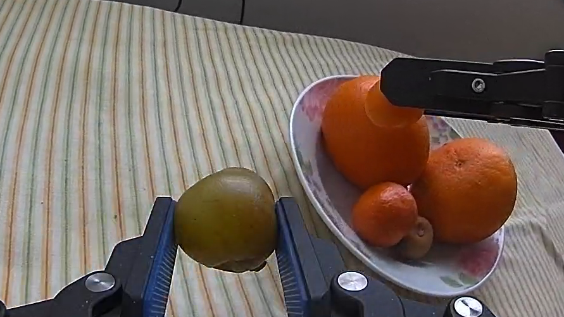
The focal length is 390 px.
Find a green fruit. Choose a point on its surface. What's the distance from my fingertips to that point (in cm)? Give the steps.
Where the fingertips would meet: pixel (225, 209), depth ≈ 13.1 cm
Green fruit: pixel (226, 219), depth ≈ 10.6 cm
Forward = object depth − fingertip depth = 10.6 − 13.1 = -2.5 cm
Right of the fingertips ≈ 0.0 cm
Down from the fingertips ≈ -0.3 cm
Distance = √(forward² + right² + down²) = √((-2.5)² + 0.0² + (-0.3)²) = 2.5 cm
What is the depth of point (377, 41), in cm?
61.6
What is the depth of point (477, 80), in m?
0.108
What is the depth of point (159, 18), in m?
0.324
